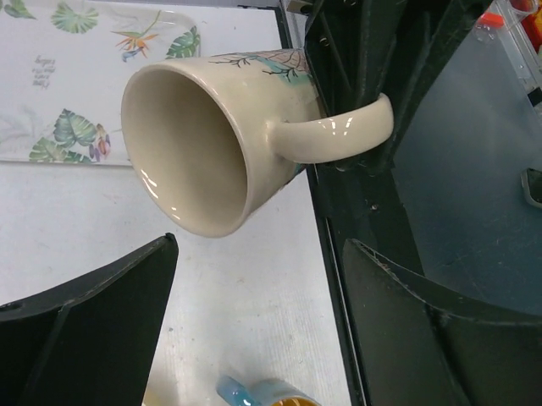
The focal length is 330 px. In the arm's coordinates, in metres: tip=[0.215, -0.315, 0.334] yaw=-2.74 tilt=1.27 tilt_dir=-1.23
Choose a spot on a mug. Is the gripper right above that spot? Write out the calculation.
Mug: at (272, 392)
Going straight down, the gripper lands at: (225, 307)
Offset right in the image ≈ 0.048 m
Offset up in the image ≈ -0.091 m
Image right, in the arm's axes = (cos(yaw), sin(yaw)) = (cos(-2.74), sin(-2.74)) = (-0.920, -0.391)
Image up, in the arm's axes = (-sin(yaw), cos(yaw)) = (0.391, -0.920)
Move = offset right · image right + offset up · image up = 0.048 · (-0.920, -0.391) + (-0.091) · (0.391, -0.920) = (-0.080, 0.065) m
Goal = tip + move = (0.215, -0.315) + (-0.080, 0.065) = (0.135, -0.250) m
Length of the move = √((-0.080)² + 0.065²) = 0.103 m
Lined up (within 0.02 m)? 0.103 ≥ 0.02, so no
